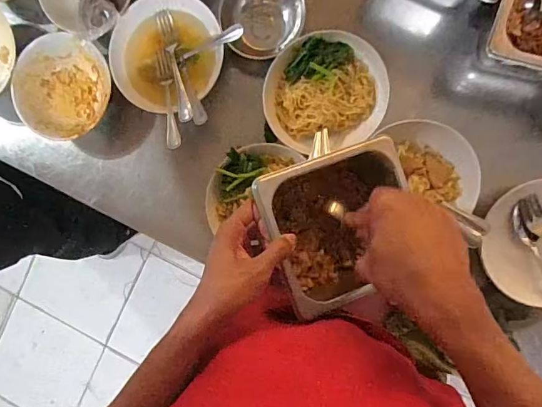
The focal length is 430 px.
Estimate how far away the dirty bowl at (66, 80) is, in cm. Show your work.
Edge pixels: (60, 31), (60, 141)
Actual span ≈ 17.5 cm
Span in the image = 141 - 31 = 110 px
Distance from the camera = focal length * actual span / span in the image = 430 * 17.5 / 110 = 68.4 cm
